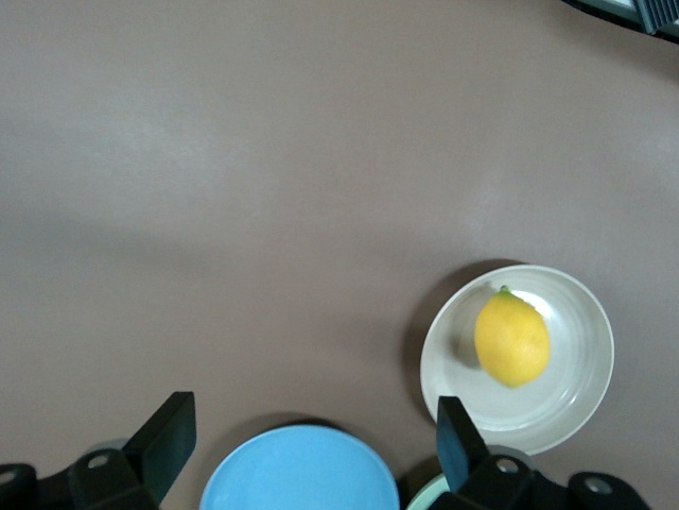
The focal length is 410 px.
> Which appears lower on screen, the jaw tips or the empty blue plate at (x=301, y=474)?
The empty blue plate at (x=301, y=474).
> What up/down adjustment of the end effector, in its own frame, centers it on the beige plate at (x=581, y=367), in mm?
Down: 71 mm.
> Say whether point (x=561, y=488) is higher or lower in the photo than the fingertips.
Lower.
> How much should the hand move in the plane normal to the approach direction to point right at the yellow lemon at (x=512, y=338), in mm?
Right: 159 mm, then down: 24 mm.
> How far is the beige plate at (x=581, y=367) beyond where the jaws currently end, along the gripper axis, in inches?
9.9 in.
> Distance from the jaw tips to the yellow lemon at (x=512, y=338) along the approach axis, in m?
0.194 m.
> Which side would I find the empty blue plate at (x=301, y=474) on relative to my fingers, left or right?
Left.
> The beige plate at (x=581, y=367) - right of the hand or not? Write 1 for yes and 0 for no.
1
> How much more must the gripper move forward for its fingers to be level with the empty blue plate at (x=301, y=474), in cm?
24.4 cm.
